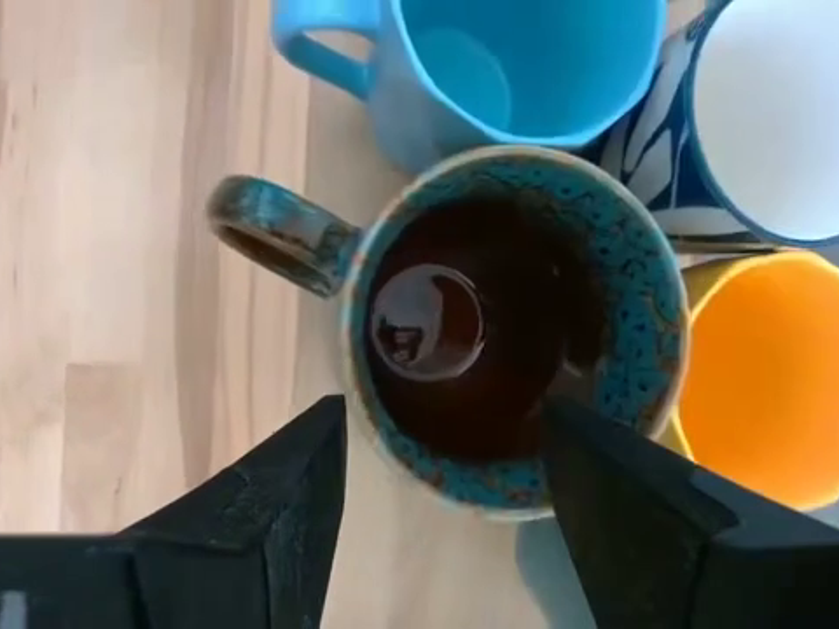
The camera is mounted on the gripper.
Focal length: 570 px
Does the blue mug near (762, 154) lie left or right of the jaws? Right.
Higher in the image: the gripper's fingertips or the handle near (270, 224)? The handle near (270, 224).
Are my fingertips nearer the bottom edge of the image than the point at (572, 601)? Nope.
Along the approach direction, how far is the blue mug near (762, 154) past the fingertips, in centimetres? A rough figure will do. 8 cm.
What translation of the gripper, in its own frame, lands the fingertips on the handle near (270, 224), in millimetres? 44 mm to the left; 26 mm up; 56 mm forward.
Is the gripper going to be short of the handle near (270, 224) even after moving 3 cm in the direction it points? Yep.
